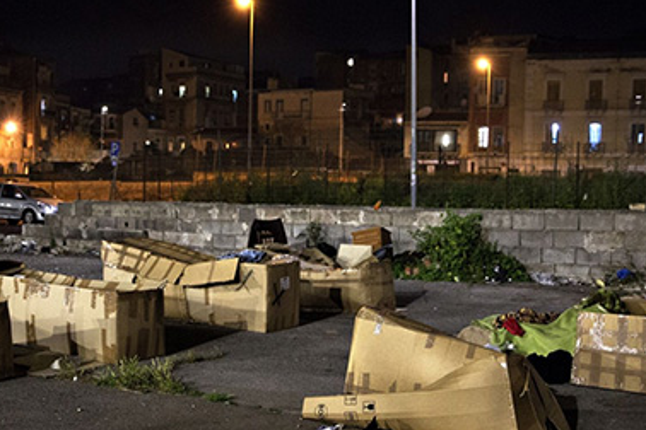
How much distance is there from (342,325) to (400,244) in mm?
5926

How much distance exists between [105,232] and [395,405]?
1498 centimetres

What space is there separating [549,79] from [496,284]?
4141 centimetres

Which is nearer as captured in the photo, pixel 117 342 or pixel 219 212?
pixel 117 342

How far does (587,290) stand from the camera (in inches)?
548

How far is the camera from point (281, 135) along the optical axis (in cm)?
6327

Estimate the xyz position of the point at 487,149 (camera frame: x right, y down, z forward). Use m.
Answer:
(10.38, -4.15, 53.75)

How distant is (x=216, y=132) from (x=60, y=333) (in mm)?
59593

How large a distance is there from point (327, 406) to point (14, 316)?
410 centimetres

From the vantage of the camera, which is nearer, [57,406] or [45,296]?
[57,406]

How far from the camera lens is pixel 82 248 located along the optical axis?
19704 mm

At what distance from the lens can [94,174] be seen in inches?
1766

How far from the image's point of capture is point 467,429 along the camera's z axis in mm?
5569

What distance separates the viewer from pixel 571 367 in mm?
7807

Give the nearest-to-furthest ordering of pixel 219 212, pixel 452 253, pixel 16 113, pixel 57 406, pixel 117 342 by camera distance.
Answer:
pixel 57 406
pixel 117 342
pixel 452 253
pixel 219 212
pixel 16 113

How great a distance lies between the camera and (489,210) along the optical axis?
15.5m

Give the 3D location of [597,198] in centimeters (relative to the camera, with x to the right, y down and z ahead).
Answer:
(520, -31, 1629)

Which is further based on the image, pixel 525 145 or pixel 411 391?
pixel 525 145

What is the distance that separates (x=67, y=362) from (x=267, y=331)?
2.69 metres

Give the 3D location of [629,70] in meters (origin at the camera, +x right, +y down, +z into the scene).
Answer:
(18.65, -8.79, 52.34)

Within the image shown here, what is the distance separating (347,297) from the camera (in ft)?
37.2

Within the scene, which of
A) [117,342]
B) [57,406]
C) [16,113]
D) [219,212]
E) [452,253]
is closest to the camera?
[57,406]

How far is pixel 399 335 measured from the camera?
6.42m
